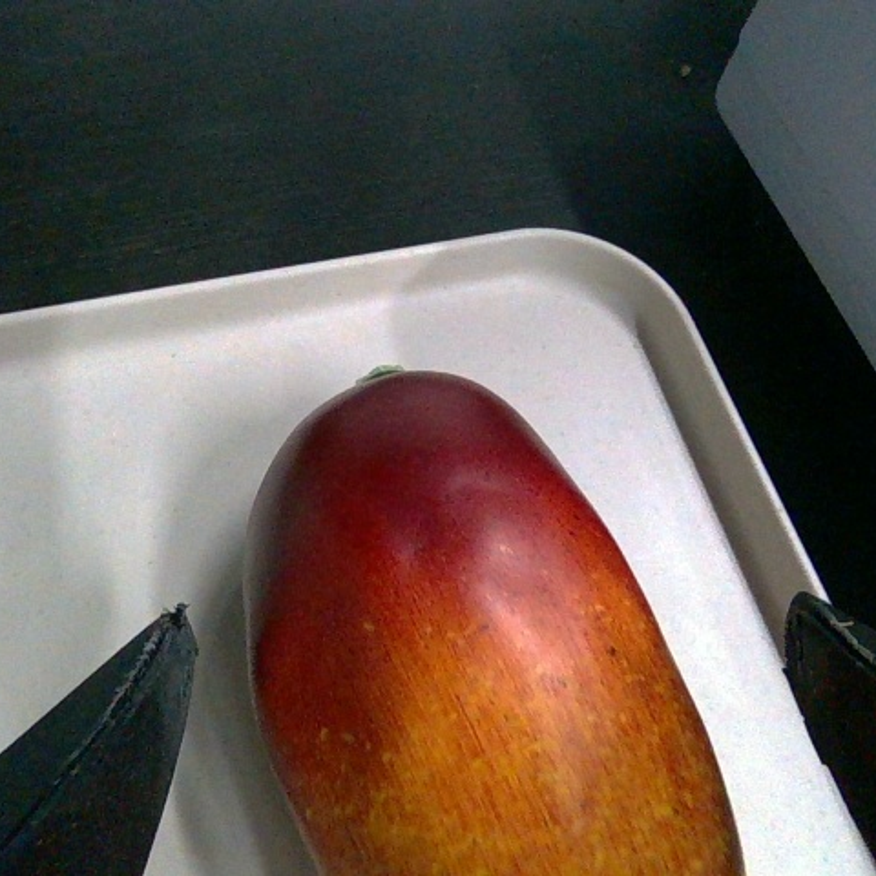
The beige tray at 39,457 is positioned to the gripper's left.
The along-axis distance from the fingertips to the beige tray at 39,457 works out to 6.3 cm.
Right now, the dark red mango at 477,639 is 1.2 cm from the gripper tips.
